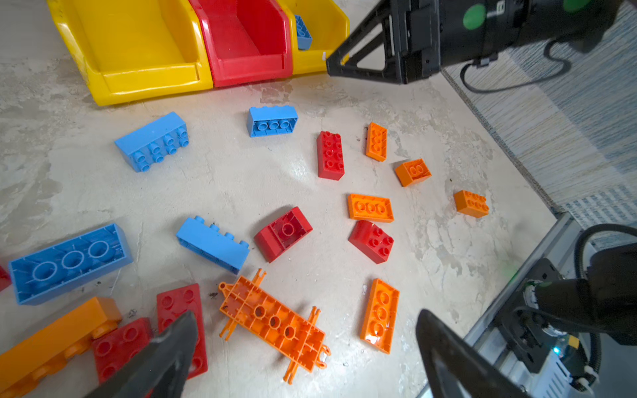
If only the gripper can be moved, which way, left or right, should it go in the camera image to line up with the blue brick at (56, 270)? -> left
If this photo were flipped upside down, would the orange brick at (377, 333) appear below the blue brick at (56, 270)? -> no
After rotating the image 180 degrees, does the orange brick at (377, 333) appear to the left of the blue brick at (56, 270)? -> yes
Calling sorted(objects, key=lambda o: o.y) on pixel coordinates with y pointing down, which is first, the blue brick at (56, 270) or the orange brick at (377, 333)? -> the blue brick
